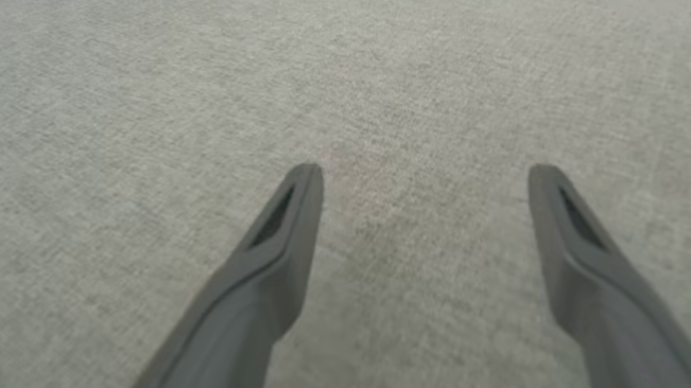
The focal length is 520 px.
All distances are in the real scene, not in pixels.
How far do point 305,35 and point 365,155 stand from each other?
3.10 inches

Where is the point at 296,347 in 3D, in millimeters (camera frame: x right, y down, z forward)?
(-9, 28, 100)

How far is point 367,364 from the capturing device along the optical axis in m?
0.10

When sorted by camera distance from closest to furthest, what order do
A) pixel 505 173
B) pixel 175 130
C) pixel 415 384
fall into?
1. pixel 415 384
2. pixel 505 173
3. pixel 175 130

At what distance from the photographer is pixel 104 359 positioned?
0.344ft

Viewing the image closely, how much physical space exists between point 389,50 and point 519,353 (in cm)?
11.8

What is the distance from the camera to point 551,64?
0.16 metres

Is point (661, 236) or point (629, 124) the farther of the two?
point (629, 124)

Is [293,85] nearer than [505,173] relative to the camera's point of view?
No

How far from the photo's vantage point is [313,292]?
108 millimetres

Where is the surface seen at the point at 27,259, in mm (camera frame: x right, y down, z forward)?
(-71, 14, 127)

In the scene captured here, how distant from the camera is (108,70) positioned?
0.19 m

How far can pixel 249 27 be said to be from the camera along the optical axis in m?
0.20

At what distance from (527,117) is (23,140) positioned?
146 millimetres

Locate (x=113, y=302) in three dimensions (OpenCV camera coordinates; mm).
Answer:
(-47, 22, 114)

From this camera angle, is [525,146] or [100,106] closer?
[525,146]

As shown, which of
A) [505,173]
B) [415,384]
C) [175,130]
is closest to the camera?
[415,384]

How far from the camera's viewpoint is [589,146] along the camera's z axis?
0.13 meters

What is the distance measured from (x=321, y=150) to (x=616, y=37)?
11.5cm

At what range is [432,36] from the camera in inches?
7.18

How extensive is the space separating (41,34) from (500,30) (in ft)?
0.60

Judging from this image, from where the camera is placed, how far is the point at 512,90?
5.88 inches
